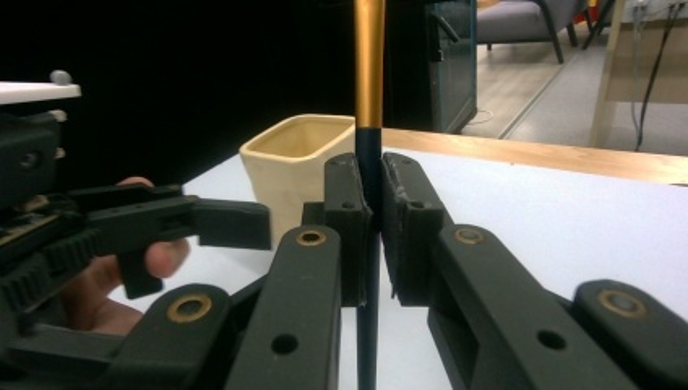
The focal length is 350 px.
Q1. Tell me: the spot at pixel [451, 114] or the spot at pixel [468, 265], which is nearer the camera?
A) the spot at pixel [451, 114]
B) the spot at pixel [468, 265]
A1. B)

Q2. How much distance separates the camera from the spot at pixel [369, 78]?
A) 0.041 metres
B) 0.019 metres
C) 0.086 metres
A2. C)

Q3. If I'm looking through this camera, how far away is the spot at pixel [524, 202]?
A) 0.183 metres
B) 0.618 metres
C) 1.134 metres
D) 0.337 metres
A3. D)

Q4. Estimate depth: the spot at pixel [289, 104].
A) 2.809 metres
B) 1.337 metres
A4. B)

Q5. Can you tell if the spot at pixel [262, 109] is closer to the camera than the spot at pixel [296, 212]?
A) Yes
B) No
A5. B)

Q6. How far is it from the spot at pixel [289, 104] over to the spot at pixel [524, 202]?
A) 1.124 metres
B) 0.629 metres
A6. A)

